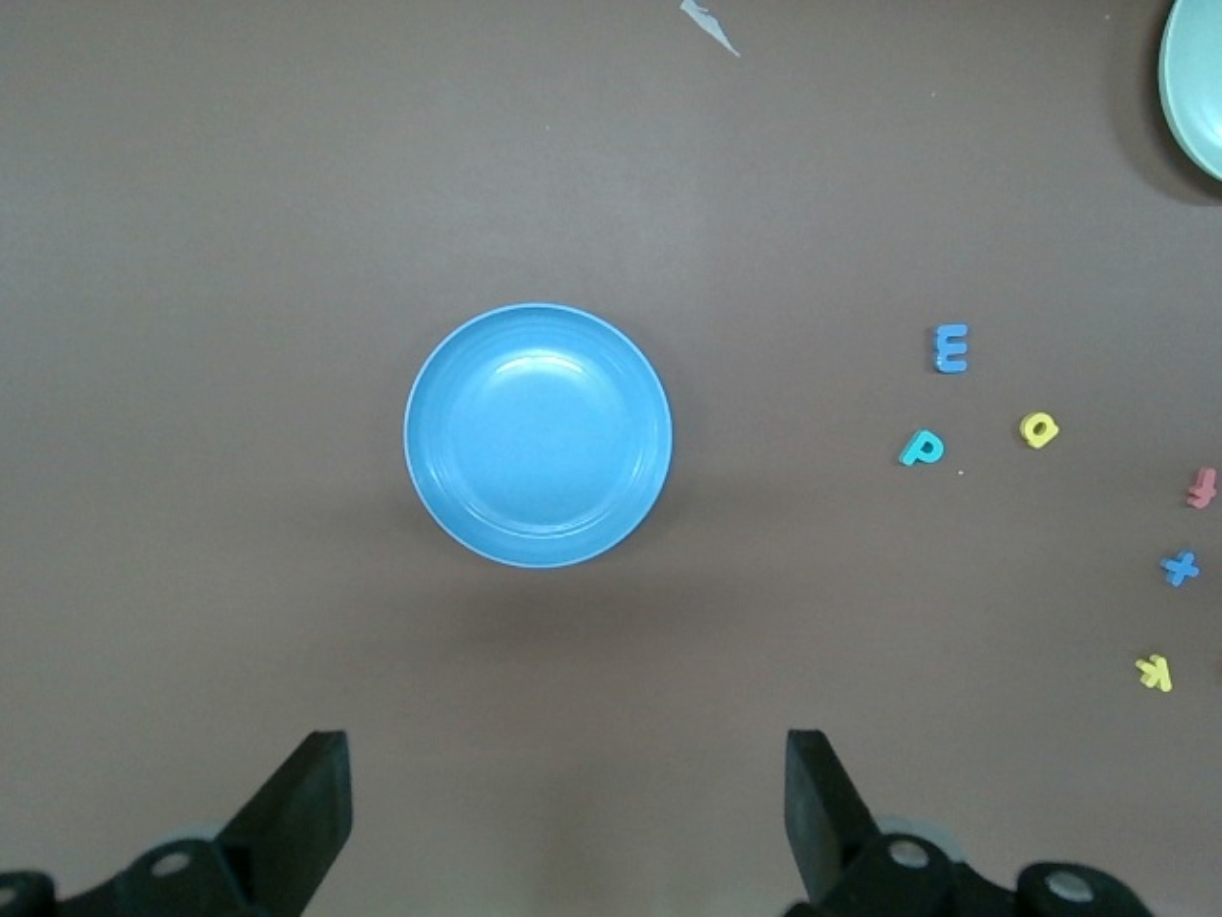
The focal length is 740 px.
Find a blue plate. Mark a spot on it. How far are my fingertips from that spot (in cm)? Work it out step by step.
Where the fingertips would meet: pixel (570, 746), depth ≈ 16.4 cm
Blue plate: pixel (539, 436), depth ≈ 56.8 cm
Forward = object depth - fingertip depth = 56.8 - 16.4 = 40.4 cm
Right of the fingertips ≈ -4.9 cm
Down from the fingertips ≈ -8.5 cm
Straight-line distance = √(forward² + right² + down²) = √(40.4² + (-4.9)² + (-8.5)²) = 41.6 cm
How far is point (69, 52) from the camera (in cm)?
50.7
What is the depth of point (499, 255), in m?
0.55
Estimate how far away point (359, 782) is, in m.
0.62
